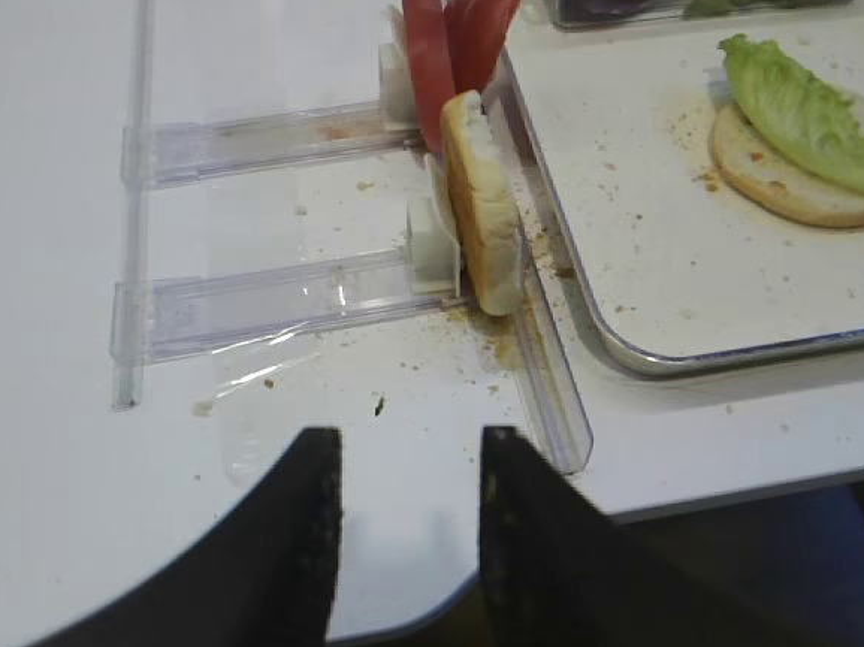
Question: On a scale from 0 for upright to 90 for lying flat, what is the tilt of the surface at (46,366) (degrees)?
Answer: 90

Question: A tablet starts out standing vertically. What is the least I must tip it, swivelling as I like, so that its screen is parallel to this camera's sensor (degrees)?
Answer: 58

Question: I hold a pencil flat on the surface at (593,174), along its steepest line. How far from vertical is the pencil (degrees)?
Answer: 90

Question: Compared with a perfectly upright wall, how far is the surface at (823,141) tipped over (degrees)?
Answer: 65

